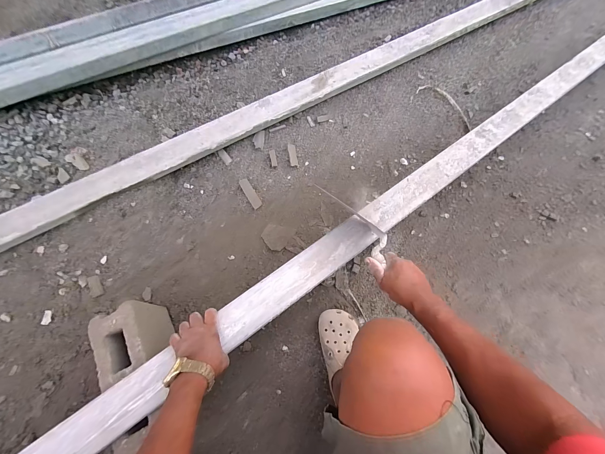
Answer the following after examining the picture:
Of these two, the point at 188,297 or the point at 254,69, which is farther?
the point at 254,69

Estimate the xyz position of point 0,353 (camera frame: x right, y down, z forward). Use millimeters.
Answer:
(-806, 336, 700)

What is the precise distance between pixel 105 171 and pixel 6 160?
0.30 metres

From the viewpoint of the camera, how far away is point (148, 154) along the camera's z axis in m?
0.80

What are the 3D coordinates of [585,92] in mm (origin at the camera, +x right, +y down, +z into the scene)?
(1121, -532, 1041)

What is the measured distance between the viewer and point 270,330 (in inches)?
28.38

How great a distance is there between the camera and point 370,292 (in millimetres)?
764

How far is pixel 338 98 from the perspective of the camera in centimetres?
100.4

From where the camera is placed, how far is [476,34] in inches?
46.53

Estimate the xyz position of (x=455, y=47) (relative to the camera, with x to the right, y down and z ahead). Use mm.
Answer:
(662, -776, 1135)

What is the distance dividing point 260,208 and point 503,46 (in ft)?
4.23

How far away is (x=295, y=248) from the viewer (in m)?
0.81

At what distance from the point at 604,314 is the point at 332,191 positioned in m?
0.81

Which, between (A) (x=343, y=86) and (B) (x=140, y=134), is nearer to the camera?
(B) (x=140, y=134)

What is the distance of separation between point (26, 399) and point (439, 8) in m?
1.98

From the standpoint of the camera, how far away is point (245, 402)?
2.213 ft

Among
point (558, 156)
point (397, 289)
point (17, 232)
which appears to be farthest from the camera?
point (558, 156)

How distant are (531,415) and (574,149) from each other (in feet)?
3.61

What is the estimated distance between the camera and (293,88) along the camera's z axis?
90.6cm

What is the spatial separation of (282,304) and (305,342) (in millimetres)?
233

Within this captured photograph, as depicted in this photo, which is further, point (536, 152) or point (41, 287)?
point (536, 152)

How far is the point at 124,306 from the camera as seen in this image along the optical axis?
0.58m

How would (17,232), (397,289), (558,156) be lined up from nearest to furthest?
(397,289) → (17,232) → (558,156)
